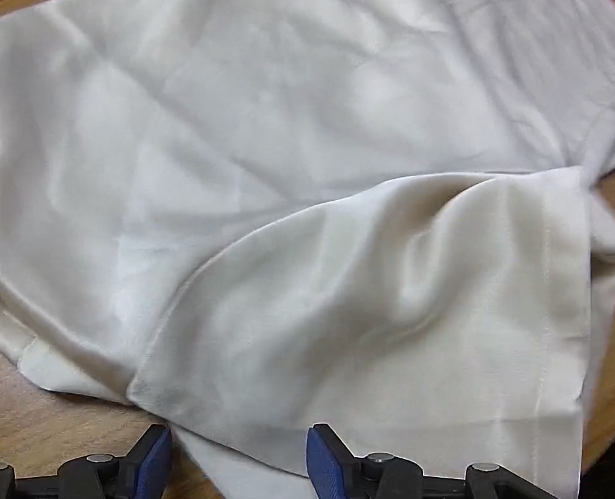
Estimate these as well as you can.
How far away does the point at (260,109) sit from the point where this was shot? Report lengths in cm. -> 21.0 centimeters from the camera.
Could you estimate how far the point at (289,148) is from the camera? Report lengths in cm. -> It's 20.3 centimeters away.
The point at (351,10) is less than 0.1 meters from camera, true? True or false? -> False
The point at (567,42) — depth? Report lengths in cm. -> It's roughly 30.4 centimeters from the lens.
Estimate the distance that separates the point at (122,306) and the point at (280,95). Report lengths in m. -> Around 0.121 meters, point to point.
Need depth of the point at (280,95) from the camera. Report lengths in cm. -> Its depth is about 21.6 centimeters.
